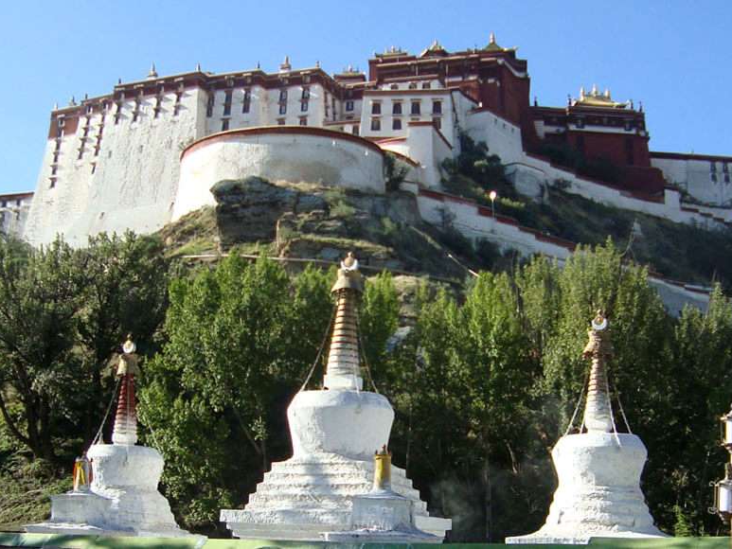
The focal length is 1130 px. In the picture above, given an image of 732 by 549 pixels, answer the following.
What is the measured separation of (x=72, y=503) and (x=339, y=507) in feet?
17.7

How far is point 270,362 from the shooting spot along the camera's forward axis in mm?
26123

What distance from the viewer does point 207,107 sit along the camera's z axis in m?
59.2

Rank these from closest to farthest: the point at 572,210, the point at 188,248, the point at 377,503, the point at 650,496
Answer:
the point at 377,503 < the point at 650,496 < the point at 188,248 < the point at 572,210

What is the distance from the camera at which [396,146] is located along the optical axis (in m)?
52.4

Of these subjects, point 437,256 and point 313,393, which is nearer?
point 313,393

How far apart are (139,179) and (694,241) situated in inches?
1113

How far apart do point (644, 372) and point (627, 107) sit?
46898 mm

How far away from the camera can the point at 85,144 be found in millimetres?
62279

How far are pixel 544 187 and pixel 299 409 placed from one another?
41.5 metres

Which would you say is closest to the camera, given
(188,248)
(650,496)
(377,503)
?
(377,503)

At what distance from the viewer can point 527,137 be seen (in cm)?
6192

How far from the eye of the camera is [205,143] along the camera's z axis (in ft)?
154

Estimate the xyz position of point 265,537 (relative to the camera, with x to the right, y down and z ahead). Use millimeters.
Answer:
(-1458, 3817, 16457)

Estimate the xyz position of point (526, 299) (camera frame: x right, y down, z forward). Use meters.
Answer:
(3.94, 0.61, 27.80)

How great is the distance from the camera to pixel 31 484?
28.4m

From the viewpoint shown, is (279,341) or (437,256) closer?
(279,341)

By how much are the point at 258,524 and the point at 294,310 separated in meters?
10.7

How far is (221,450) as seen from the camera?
24568mm

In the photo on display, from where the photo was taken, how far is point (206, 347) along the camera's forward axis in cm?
2595

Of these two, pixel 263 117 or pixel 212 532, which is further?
pixel 263 117

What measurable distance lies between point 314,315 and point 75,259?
8.82m

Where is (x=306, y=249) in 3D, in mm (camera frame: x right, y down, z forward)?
(-2059, -867, 39109)
